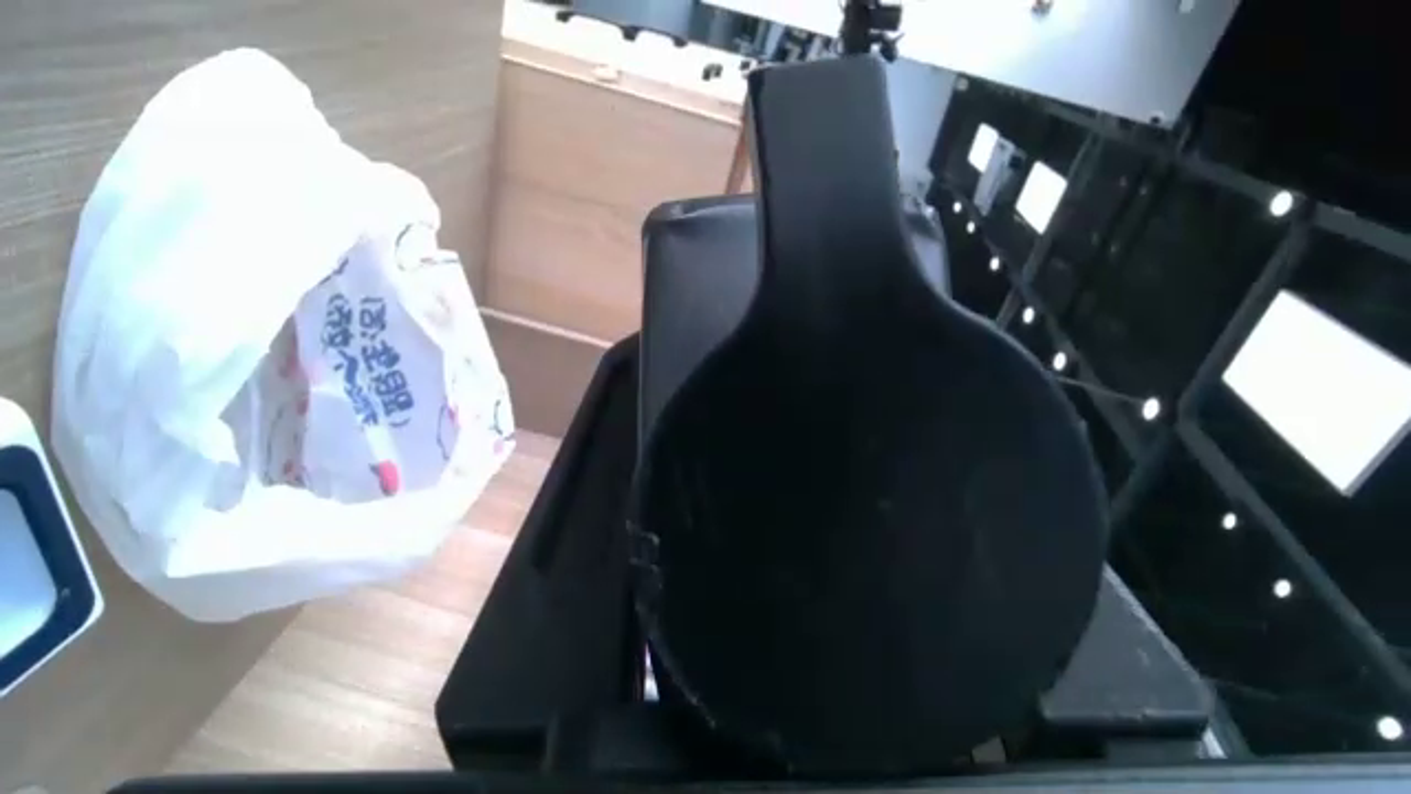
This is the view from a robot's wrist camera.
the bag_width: 259 mm
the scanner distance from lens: 273 mm
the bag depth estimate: 312 mm
